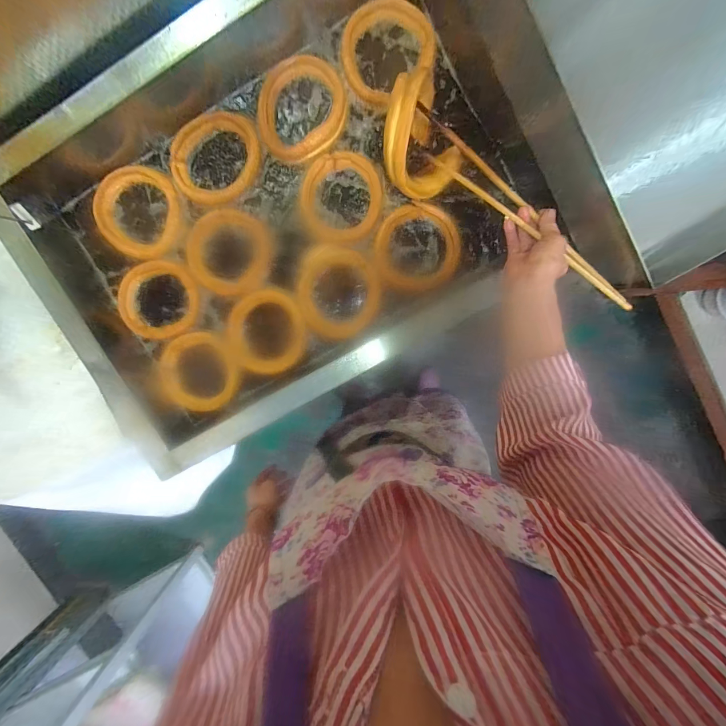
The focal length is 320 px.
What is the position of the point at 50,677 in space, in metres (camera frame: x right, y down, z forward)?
(-1.175, 1.179, 1.204)

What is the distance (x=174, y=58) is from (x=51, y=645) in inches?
78.16

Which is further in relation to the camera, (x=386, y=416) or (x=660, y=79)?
(x=660, y=79)

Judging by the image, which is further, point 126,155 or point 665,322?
point 665,322

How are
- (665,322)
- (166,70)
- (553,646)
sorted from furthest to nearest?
1. (665,322)
2. (166,70)
3. (553,646)

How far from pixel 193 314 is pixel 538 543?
2.067ft

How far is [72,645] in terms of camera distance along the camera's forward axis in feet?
4.261

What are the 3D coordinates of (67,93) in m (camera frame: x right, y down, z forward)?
(-0.426, -0.388, 0.462)

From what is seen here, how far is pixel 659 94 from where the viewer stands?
3.949 feet

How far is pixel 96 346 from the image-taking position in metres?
0.517

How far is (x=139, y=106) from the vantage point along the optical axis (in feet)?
1.693

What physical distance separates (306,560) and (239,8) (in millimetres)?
719

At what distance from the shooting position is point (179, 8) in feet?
1.468

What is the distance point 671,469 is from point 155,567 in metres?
2.409

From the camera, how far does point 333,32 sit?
0.535 meters

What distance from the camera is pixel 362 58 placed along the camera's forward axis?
542mm

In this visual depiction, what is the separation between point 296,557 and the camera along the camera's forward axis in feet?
0.795

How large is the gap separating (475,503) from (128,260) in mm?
680

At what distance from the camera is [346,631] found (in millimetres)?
177

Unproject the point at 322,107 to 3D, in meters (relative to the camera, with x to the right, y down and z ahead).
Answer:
(-0.069, -0.439, 0.550)

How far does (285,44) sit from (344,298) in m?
0.430

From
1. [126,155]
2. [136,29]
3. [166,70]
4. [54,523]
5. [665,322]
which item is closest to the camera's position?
[136,29]

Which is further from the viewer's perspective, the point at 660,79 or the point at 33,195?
the point at 660,79
